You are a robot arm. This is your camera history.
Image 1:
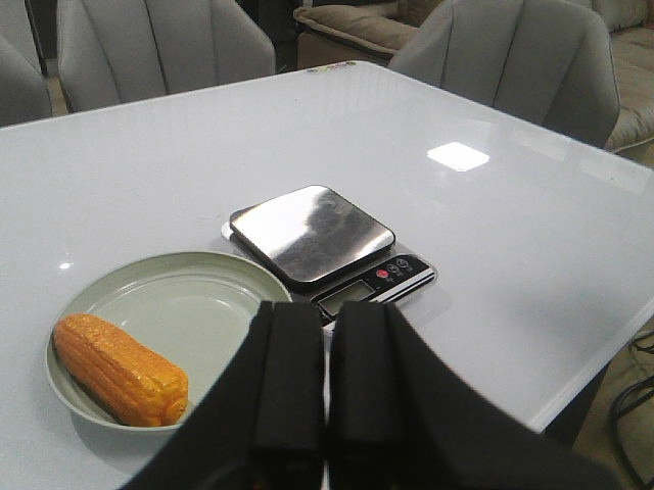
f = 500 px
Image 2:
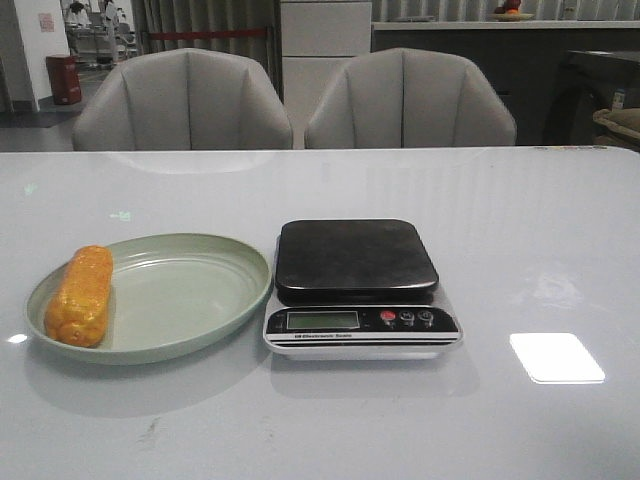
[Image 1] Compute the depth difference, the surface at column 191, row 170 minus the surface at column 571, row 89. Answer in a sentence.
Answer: Depth difference is -38.2cm.
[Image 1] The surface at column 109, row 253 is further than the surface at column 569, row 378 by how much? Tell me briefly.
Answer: Looks like 10.5cm.
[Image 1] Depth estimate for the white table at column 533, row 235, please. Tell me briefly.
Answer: Looks like 61.0cm.
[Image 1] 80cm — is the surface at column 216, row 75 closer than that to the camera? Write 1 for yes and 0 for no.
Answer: 0
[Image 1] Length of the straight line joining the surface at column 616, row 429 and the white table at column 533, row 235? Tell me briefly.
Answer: 87.6cm
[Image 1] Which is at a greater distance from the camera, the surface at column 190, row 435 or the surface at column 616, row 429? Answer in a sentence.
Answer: The more distant is the surface at column 616, row 429.
